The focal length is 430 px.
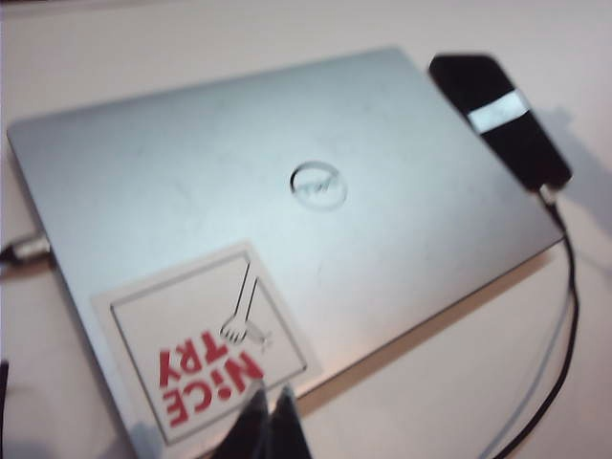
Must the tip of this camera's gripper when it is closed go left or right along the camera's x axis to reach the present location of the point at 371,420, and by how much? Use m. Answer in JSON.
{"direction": "right", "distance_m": 0.042}

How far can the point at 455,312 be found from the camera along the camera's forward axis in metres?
0.30

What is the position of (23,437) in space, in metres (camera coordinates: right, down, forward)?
(-0.138, 0.098, 0.205)

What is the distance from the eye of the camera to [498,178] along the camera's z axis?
0.35 meters

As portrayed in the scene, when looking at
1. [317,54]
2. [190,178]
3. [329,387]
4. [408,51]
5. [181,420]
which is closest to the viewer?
[181,420]

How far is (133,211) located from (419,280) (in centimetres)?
18.2

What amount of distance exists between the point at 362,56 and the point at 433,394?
0.28 metres

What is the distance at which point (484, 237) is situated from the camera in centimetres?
31.5

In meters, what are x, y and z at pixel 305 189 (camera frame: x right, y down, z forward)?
(-0.006, -0.028, 0.296)

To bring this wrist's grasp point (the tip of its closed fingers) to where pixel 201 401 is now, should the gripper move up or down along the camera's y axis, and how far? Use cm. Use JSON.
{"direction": "down", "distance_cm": 4.6}

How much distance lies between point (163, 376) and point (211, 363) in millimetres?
24

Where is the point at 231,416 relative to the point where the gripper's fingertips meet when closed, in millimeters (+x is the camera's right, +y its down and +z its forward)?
(-31, 53, 118)

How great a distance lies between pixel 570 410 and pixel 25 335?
0.33m

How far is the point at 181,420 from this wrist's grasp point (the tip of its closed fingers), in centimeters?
13.5

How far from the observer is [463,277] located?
29.2cm

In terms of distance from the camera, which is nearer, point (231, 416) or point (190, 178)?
point (231, 416)

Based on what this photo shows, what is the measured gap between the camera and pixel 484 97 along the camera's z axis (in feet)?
1.37

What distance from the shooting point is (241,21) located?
40.2cm

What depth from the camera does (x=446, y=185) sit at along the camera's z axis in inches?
13.09

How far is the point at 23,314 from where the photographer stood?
0.23m

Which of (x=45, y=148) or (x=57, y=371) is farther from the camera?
(x=45, y=148)

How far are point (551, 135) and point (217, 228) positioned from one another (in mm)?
348

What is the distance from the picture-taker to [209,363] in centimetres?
22.3

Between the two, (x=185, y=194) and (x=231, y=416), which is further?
(x=185, y=194)

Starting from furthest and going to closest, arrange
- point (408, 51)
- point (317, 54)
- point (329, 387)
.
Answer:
point (408, 51) > point (317, 54) > point (329, 387)

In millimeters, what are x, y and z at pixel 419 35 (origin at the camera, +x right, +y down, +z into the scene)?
(111, -206, 462)

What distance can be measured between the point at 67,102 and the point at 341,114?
0.20 metres
